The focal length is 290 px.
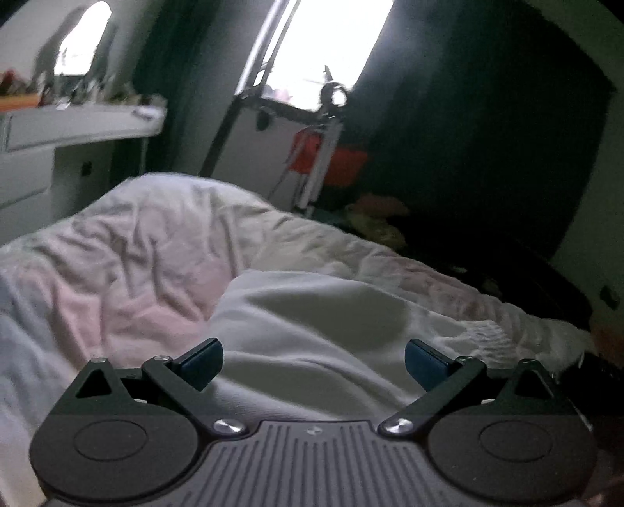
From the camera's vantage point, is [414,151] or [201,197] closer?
[201,197]

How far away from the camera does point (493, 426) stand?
0.05m

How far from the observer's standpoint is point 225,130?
92.2 centimetres

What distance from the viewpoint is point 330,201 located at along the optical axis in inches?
61.09

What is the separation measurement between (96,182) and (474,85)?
2.48 metres

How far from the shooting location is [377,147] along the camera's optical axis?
1481mm

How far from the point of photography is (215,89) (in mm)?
1528

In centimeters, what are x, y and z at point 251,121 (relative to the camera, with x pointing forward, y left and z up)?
(158.5, 39.7, 91.7)

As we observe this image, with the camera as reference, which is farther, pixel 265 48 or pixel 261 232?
pixel 265 48

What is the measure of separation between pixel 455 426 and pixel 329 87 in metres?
1.12

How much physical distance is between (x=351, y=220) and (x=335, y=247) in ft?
2.83

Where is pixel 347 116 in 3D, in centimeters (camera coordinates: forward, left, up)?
(142.2, -16.8, 84.1)

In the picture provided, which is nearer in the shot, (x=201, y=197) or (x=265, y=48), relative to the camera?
(x=201, y=197)

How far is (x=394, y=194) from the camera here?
61.98 inches

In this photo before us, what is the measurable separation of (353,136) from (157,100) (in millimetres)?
1221

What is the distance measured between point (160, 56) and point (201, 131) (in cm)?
66.1

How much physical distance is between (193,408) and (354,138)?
161.8 centimetres

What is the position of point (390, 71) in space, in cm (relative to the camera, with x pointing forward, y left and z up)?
(128.3, -40.4, 109.3)

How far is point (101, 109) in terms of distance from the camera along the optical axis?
0.90 metres

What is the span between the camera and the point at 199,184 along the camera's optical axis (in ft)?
1.97

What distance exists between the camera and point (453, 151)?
4.671ft
